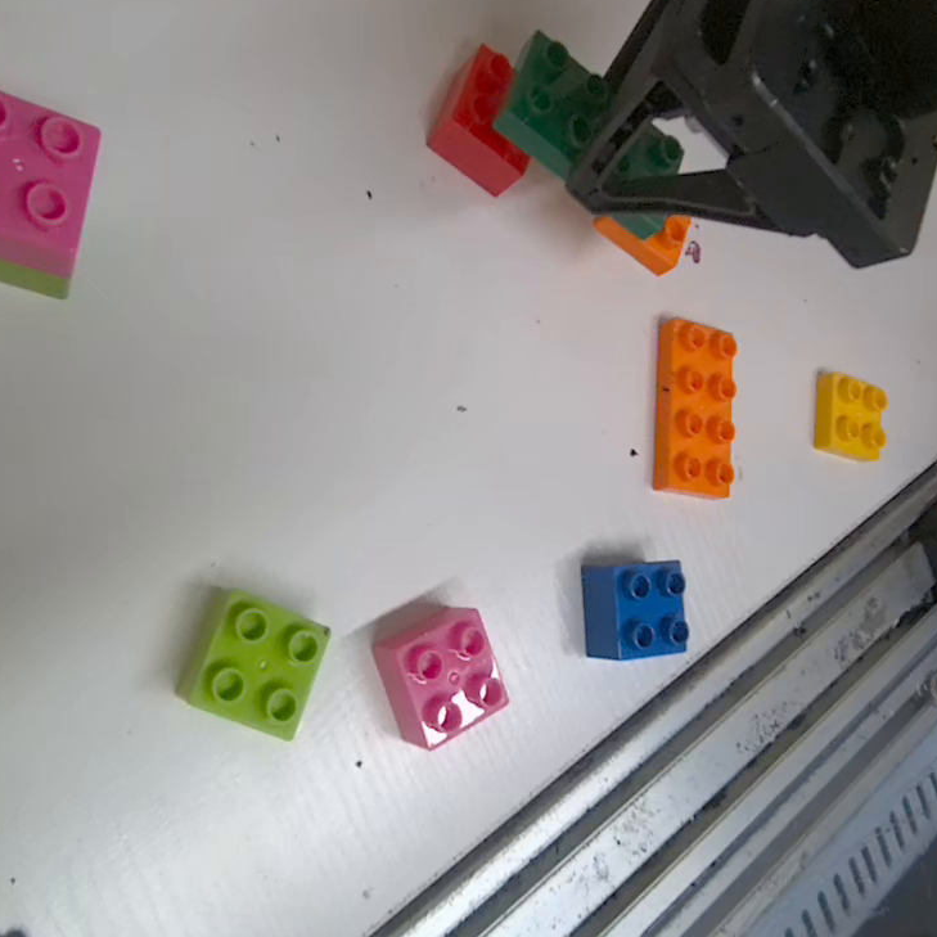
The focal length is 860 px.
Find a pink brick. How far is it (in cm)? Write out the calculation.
Position in the image: (445, 684)
Opposite edges: (421, 624), (462, 730)
Apparent size = sqrt((462 - 421)^2 + (730 - 624)^2) = 114 px
Actual size: about 3.4 cm
Depth = focal length * actual size / apparent size = 860 * 3.4 / 114 = 25.6 cm
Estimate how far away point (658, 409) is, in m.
0.334
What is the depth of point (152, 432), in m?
0.247
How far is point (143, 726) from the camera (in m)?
0.240
